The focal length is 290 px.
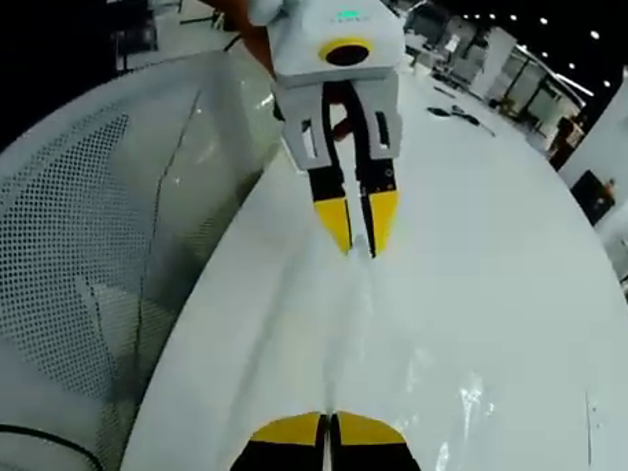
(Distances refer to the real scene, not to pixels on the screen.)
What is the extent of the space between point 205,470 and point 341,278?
0.683ft

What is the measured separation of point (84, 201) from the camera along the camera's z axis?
0.163 meters

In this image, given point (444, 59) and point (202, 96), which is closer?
point (202, 96)

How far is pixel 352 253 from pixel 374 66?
0.643 feet

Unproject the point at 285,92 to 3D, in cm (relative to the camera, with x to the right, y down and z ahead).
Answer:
(-2.0, -9.6, 17.7)

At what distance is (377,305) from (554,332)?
0.331 metres

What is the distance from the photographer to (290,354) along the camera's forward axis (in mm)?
213

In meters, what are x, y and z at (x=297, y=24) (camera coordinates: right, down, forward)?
(-0.009, -0.107, 0.117)

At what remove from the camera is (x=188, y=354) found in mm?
190

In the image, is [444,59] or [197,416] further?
[444,59]

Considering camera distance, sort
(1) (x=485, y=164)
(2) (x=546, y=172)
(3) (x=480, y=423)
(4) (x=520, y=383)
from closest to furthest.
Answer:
(3) (x=480, y=423), (4) (x=520, y=383), (1) (x=485, y=164), (2) (x=546, y=172)

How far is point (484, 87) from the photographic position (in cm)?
427.2

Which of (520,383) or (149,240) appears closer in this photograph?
(149,240)

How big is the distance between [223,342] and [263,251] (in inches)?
3.81

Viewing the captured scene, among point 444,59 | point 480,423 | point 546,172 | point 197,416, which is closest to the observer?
point 197,416

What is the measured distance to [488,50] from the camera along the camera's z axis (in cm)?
377.6

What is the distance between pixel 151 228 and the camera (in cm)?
22.8

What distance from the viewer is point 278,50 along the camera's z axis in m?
0.135

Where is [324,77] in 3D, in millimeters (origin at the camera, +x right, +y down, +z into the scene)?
(6, -100, 162)

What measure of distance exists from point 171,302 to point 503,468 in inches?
14.51

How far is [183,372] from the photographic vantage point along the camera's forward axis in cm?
18.0

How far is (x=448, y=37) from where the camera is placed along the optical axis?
12.635ft

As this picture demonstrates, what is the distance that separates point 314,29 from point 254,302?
0.672ft
